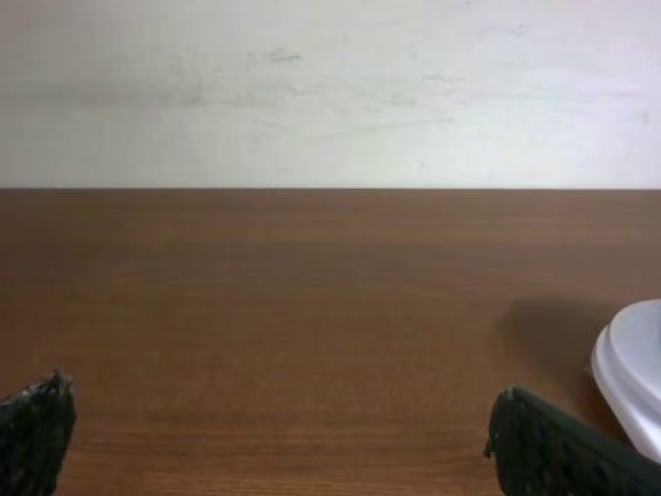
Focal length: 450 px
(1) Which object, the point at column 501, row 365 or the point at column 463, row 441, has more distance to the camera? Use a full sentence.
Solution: For the point at column 501, row 365 versus the point at column 463, row 441, the deeper object is the point at column 501, row 365.
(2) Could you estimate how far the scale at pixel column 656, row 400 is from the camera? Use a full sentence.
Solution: The scale at pixel column 656, row 400 sits 10.9 in from the camera.
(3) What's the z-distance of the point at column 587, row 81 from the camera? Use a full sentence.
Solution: In camera coordinates, the point at column 587, row 81 has a depth of 22.6 in.
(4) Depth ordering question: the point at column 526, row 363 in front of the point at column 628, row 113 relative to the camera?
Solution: Yes.
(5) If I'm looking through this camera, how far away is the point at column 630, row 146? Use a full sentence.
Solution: From where the picture was taken, the point at column 630, row 146 is about 24.3 in away.
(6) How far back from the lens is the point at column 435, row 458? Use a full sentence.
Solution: As far as I can tell, the point at column 435, row 458 is 10.9 in from the camera.
